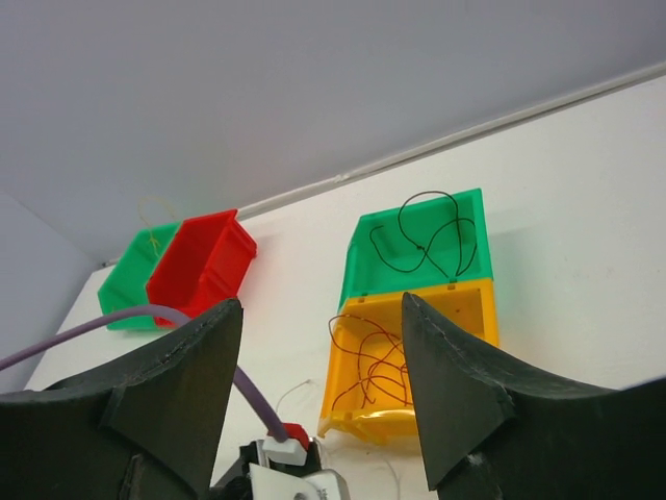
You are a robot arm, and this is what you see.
<question>between the surface at <5, 191> and the surface at <631, 111> which is further from camera</question>
<answer>surface at <5, 191></answer>
<question>Could you estimate how far the surface at <287, 108> is from the camera in inches? Just the number.</question>
<answer>25.5</answer>
<question>camera distance: the surface at <224, 327> less than the surface at <365, 417>? Reply YES or NO.</question>
<answer>YES.</answer>
<question>The surface at <5, 191> to the surface at <365, 417>, how far in inches? Just the number.</question>
<answer>34.0</answer>
<question>What's the camera depth reading for the surface at <313, 72> in inches? Just the number.</question>
<answer>23.7</answer>
<question>Please tell me the depth of the surface at <246, 339> as seen from the camera. In inches, please. Just the number.</question>
<answer>22.1</answer>
<question>what's the real distance the surface at <224, 327> to the surface at <313, 72>
In inches, please. Just the number.</question>
<answer>21.9</answer>
